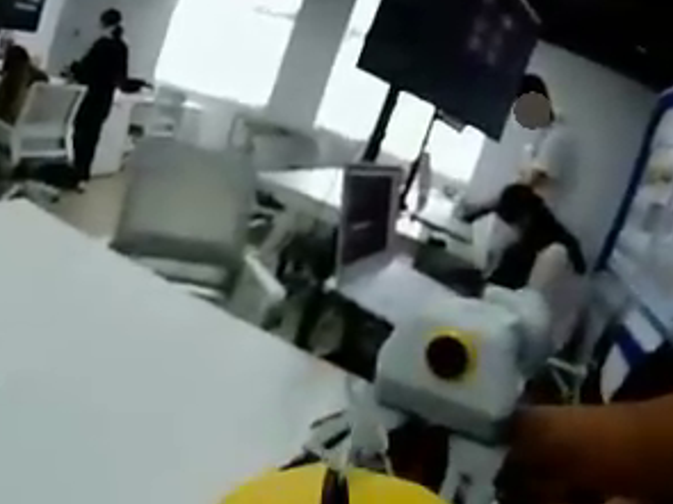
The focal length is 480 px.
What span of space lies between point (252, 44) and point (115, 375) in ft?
15.335

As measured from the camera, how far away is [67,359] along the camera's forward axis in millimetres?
612

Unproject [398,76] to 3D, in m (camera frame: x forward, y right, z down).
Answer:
(0.769, 0.103, -0.294)

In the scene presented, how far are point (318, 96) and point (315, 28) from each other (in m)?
0.720

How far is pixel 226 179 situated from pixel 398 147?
2932 mm

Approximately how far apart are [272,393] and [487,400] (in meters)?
0.549

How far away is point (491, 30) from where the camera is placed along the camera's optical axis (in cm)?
90.3

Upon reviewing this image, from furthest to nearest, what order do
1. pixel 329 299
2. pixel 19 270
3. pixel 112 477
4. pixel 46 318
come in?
pixel 329 299, pixel 19 270, pixel 46 318, pixel 112 477

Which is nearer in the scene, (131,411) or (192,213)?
(131,411)

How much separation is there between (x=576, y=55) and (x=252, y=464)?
14.632 feet

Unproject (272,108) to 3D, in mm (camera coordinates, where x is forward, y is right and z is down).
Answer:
(4697, -645, -1444)

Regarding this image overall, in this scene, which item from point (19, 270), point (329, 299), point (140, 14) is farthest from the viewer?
point (140, 14)

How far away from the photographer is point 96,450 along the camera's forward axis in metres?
0.488

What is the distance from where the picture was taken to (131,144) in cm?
403.8

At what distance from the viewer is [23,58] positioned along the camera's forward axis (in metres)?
2.454

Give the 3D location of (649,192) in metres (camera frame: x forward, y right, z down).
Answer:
(3.159, 2.419, -0.448)

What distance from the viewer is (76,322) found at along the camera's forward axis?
703 millimetres

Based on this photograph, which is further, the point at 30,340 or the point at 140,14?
the point at 140,14

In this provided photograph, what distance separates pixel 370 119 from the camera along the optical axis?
4.462 m

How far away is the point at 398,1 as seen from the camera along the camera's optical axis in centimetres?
67.8

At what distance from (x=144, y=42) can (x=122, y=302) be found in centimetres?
512.8

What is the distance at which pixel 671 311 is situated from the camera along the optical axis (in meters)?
2.138

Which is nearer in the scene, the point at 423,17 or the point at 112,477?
the point at 112,477
